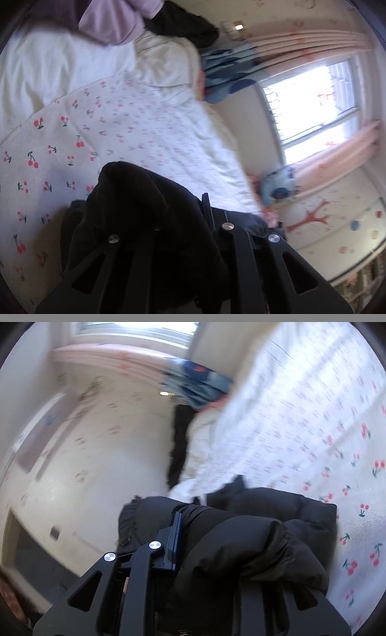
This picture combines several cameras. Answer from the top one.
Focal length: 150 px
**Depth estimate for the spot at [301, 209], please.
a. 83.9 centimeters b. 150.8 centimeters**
b

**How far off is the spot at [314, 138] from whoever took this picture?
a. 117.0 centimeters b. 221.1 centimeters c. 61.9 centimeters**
a

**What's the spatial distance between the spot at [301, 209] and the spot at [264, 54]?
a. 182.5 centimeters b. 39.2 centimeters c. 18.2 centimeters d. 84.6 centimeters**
a

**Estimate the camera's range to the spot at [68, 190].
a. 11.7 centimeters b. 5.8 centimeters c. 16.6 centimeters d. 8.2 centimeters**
a

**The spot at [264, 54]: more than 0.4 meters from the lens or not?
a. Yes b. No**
a

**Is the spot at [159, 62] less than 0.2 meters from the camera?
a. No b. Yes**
a

